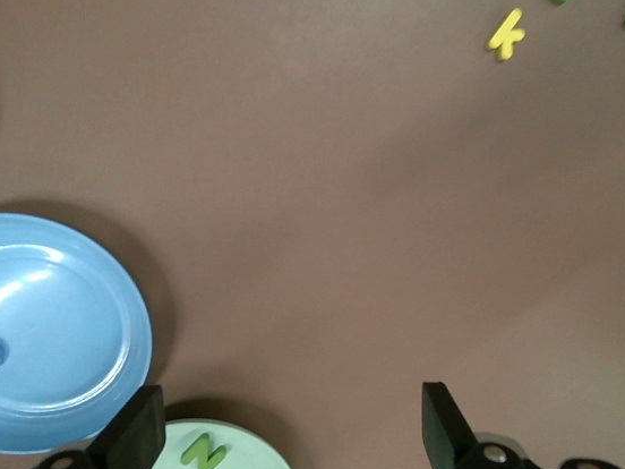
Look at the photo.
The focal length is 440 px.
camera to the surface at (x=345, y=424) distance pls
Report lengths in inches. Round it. Close to 16 in.
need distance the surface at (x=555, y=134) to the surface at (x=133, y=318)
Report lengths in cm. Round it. They're about 39 cm apart.
